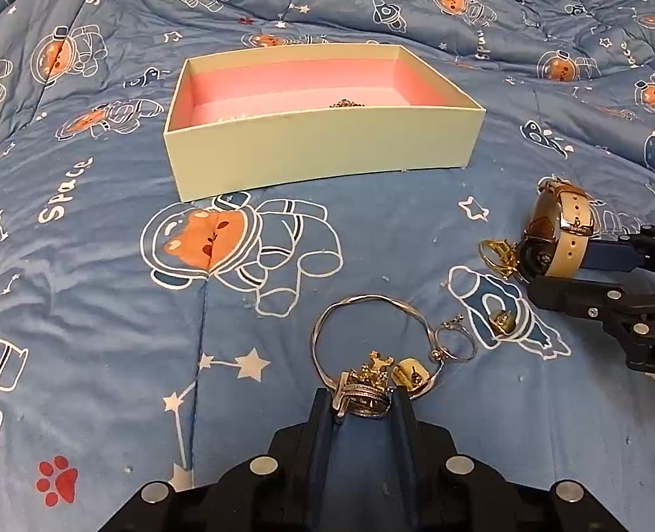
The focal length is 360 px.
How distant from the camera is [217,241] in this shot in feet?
0.60

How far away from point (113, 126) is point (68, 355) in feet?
0.78

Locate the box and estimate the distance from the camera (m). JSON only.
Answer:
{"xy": [318, 143], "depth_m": 0.203}

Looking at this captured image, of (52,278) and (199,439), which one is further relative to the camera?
(52,278)

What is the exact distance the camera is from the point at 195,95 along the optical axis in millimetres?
290

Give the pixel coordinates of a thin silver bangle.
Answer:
(365, 320)

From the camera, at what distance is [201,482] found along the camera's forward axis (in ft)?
0.33

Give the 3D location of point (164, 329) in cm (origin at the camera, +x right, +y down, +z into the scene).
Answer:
(-7.0, 2.5, 14.2)

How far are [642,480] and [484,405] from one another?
92 millimetres

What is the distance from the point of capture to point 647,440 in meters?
0.10

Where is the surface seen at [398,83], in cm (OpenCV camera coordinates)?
(6.4, -18.0, 31.8)

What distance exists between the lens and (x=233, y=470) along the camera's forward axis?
74 millimetres

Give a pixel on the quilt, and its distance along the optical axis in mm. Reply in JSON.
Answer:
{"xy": [70, 273], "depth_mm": 159}

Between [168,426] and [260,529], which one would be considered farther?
[168,426]

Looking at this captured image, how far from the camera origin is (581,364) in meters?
0.13

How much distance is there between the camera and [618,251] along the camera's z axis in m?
0.16

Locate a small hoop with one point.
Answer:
(454, 346)

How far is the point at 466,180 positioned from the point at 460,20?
1.444 feet

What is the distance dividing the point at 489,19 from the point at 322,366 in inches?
25.47

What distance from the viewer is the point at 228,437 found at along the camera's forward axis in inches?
4.42

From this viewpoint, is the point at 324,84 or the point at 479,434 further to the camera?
the point at 324,84
